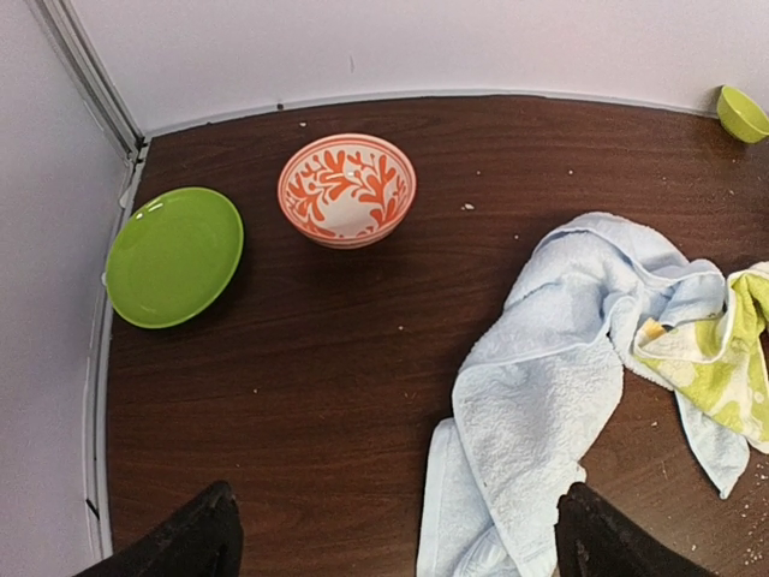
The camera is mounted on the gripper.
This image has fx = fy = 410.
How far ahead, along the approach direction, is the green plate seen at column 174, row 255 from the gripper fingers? 27.1 cm
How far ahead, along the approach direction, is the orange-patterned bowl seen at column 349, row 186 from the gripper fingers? 31.7 cm
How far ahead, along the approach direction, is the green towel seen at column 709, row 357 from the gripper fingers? 17.1 cm
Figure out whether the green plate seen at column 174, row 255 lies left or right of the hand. left
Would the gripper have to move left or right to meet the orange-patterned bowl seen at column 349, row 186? left
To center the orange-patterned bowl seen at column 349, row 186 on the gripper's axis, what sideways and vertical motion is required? left by 4.7 cm / up by 3.2 cm
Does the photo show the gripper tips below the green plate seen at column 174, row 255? yes
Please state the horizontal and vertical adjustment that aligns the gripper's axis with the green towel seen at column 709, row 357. right by 27.0 cm / down by 7.2 cm
